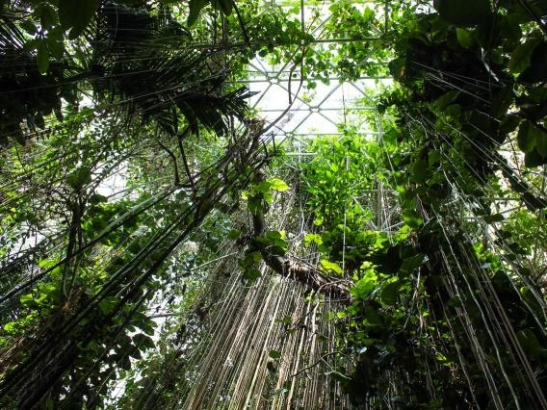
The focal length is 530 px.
### Give me the longest visible dimension of the green leaf @ (x=522, y=56). Give it in metres. Just the number.
0.2

